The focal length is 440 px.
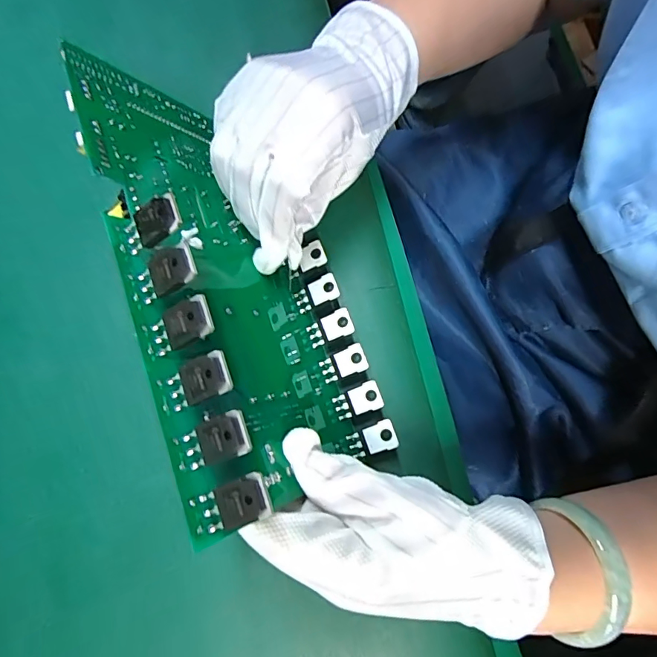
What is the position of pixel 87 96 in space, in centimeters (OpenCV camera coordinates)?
(-11.1, -10.7, 20.2)

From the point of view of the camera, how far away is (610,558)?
0.21 m

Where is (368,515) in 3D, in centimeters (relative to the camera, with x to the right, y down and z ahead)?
(1.8, 8.3, 19.4)

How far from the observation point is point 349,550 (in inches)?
7.26

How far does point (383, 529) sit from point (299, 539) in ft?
0.12

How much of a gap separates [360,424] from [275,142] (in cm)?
15.5

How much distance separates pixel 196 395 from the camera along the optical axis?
0.16m

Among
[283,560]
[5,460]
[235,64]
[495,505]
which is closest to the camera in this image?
[283,560]

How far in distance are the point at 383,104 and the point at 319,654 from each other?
0.30 metres

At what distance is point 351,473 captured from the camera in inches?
7.89

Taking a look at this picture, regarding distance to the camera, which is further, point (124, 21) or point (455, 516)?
point (124, 21)

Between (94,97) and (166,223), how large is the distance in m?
0.09

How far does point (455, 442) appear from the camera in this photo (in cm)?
27.3

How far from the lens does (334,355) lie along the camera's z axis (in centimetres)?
25.8

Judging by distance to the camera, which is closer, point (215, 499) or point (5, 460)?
point (215, 499)

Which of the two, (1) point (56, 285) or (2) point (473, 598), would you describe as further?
(1) point (56, 285)

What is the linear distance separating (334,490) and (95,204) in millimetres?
248

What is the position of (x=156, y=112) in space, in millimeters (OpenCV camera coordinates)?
(-93, -116, 236)

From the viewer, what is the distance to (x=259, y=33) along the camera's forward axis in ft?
1.32

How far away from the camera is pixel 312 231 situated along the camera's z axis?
0.27m

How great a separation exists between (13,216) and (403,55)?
0.27 meters

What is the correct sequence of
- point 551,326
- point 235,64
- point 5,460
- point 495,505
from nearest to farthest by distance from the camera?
point 495,505, point 5,460, point 551,326, point 235,64

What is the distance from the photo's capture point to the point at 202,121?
10.54 inches
